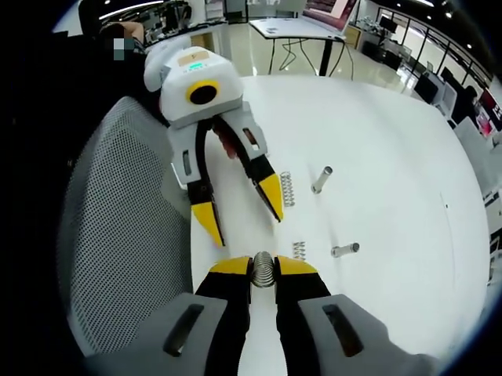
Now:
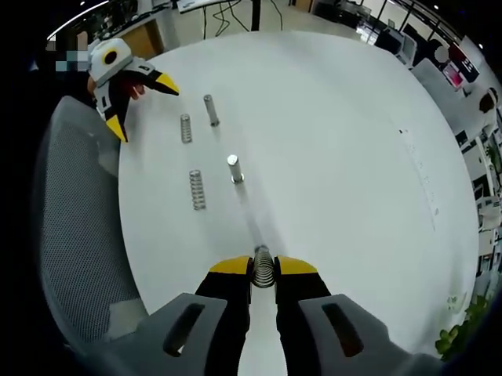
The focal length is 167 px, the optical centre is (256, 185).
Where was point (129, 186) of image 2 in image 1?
[207, 234]
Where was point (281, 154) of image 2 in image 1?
[368, 232]
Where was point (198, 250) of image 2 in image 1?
hidden
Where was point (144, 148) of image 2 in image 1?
[230, 194]
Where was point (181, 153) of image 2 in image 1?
hidden
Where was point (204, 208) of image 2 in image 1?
hidden
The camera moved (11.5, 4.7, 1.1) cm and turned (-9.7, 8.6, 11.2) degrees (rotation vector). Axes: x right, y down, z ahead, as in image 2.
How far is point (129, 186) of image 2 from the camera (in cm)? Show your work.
Same point in image 1: (207, 234)
Lens distortion: too large to triangulate
Depth by eye ≈ 21.3 cm
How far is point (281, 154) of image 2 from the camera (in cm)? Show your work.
Same point in image 1: (368, 232)
Lens distortion: too large to triangulate
Depth by eye ≈ 23.4 cm
